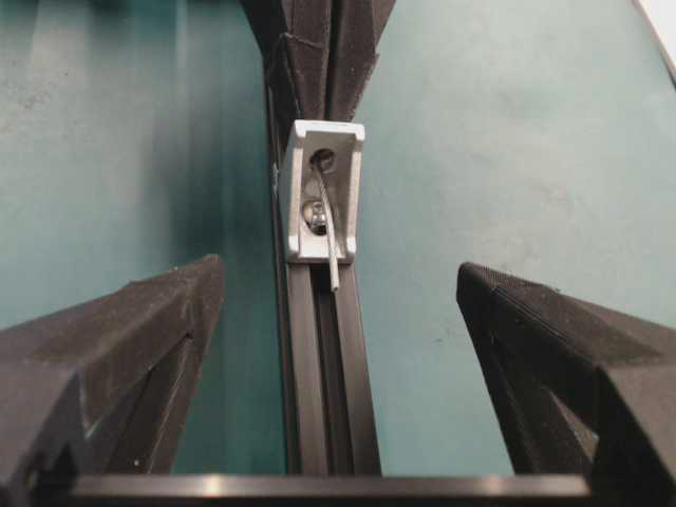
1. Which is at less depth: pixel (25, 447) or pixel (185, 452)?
pixel (25, 447)
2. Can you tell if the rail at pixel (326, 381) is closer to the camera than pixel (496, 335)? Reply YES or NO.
NO
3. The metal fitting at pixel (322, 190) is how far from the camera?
0.183 metres
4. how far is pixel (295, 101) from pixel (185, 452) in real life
0.097 metres
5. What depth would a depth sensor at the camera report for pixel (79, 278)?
0.201 metres
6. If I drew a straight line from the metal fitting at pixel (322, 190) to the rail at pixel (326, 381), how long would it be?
0.052 metres
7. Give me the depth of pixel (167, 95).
0.248 metres
